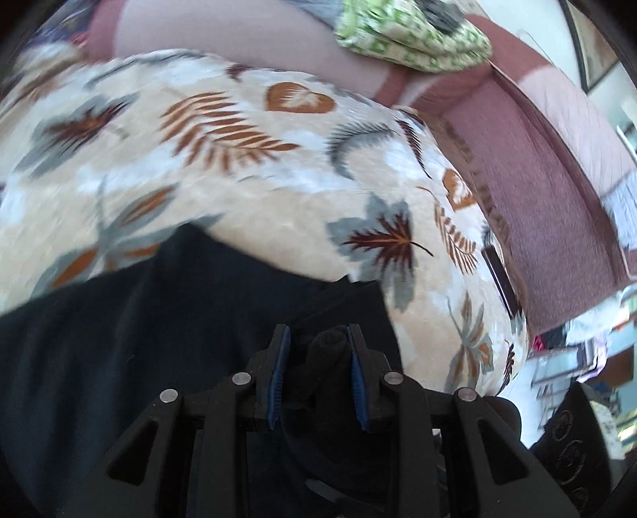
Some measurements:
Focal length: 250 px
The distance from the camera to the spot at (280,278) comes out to 0.17 m.
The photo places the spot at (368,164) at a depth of 0.32 m.
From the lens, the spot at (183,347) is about 0.13 m away.
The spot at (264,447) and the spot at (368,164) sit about 0.34 m from each other.
